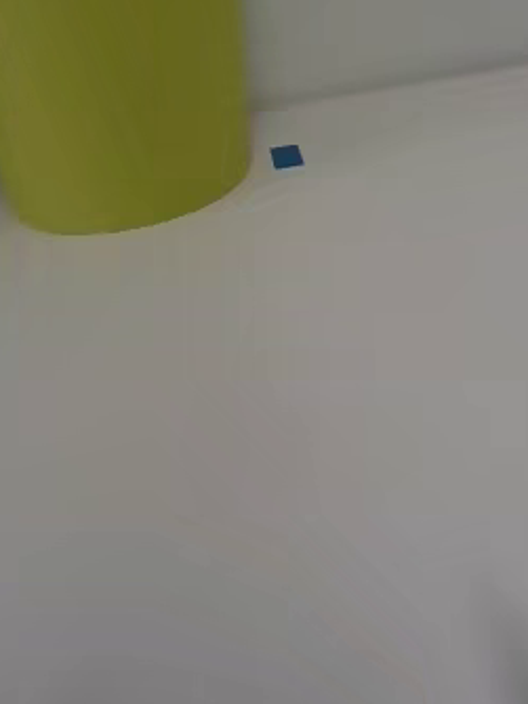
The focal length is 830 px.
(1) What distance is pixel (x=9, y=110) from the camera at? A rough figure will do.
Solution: 43 centimeters.
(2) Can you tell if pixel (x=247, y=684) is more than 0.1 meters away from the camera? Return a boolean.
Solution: True
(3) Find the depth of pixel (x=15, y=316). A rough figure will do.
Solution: 40 centimeters.
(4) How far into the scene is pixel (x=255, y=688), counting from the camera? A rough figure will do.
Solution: 22 centimeters.
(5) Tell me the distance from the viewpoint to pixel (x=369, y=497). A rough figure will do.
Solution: 27 centimeters.
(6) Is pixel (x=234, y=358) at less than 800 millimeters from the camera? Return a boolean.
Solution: True
